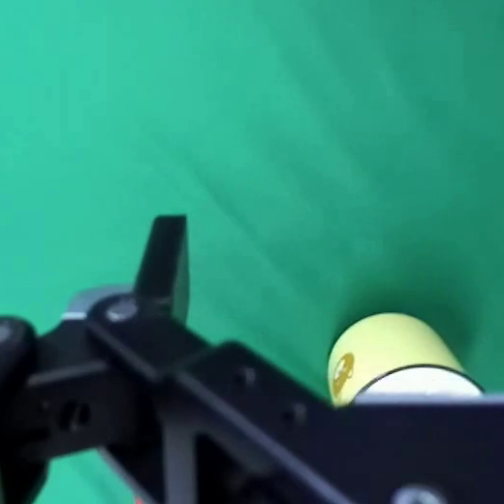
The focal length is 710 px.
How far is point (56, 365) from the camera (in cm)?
11.1
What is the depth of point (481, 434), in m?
0.090
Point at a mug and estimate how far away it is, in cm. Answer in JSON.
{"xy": [392, 349], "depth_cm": 43.8}
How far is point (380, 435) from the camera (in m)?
0.079
